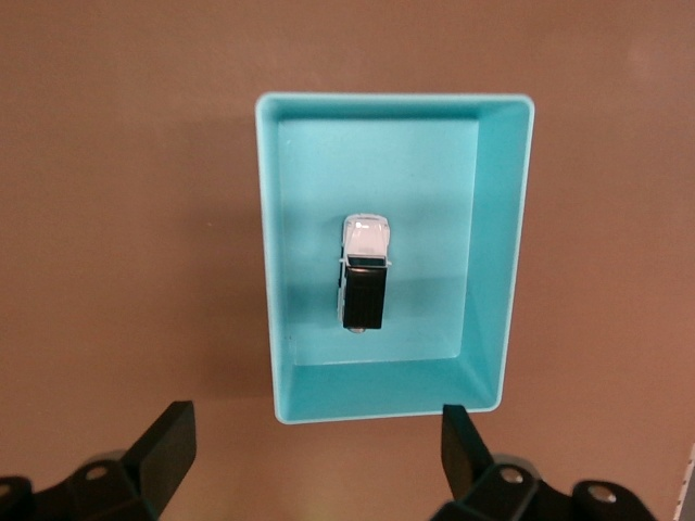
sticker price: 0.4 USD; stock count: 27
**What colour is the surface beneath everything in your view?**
The surface is brown.

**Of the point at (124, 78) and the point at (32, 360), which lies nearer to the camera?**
point at (124, 78)

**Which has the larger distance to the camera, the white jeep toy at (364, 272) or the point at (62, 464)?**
point at (62, 464)

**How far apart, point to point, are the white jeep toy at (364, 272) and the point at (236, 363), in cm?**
21.1

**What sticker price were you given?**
The sticker price is 0.4 USD.

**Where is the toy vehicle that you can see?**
The toy vehicle is inside the light blue tray.

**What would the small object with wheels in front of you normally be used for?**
Playing with

